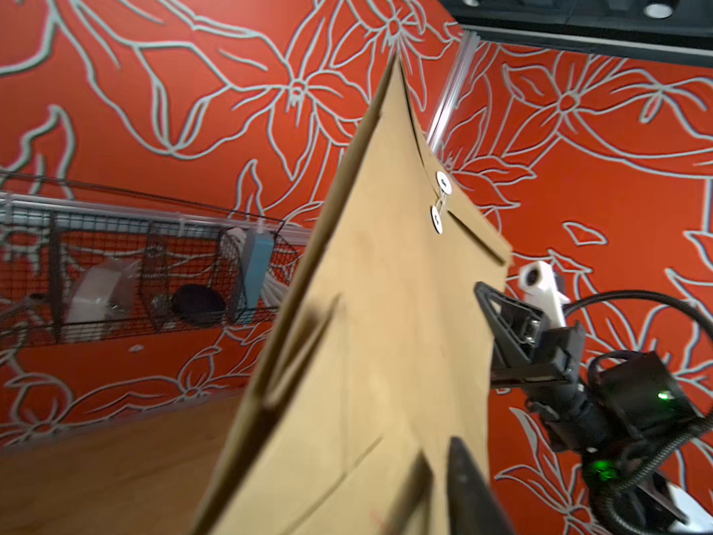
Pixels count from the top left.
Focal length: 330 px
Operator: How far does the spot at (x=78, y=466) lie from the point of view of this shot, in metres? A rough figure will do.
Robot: Around 0.61 metres.
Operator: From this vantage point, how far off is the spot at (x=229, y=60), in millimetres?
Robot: Around 511 millimetres.
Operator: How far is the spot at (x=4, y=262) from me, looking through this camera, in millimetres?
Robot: Around 480 millimetres.
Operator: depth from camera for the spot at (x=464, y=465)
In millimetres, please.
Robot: Around 79 millimetres.
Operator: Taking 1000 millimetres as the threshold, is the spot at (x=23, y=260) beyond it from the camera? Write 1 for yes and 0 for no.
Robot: 0
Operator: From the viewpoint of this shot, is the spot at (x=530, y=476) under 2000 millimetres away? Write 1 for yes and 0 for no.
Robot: 1
